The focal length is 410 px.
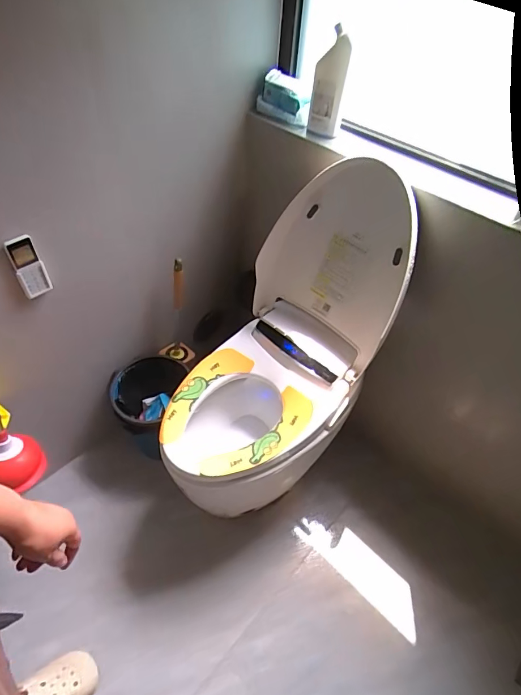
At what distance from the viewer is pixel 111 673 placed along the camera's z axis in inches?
41.97

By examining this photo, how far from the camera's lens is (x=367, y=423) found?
1.401 meters

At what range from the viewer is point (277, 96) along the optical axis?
3.379 ft

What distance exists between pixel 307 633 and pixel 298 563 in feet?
0.573

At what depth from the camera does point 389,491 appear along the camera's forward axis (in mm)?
1382

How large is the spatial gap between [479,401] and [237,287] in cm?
91.2

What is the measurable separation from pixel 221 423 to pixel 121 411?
304 mm

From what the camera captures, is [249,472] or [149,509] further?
[149,509]

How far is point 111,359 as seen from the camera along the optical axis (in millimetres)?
1282

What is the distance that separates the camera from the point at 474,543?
4.197 ft

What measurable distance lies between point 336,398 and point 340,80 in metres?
0.756

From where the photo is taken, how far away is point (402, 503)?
136.7 cm

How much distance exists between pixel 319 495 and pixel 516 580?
23.86 inches

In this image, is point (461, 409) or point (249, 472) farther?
point (461, 409)

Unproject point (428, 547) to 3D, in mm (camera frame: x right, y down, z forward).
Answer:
(535, 636, 1315)

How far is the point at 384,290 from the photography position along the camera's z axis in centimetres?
101.2

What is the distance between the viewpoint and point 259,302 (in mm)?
1213

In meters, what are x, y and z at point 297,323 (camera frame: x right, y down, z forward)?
(0.104, -0.068, 1.176)

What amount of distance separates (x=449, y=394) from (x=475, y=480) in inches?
11.14

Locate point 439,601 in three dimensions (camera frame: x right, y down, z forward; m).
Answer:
(0.541, 0.764, 1.248)

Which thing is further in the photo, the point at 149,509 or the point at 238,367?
the point at 149,509
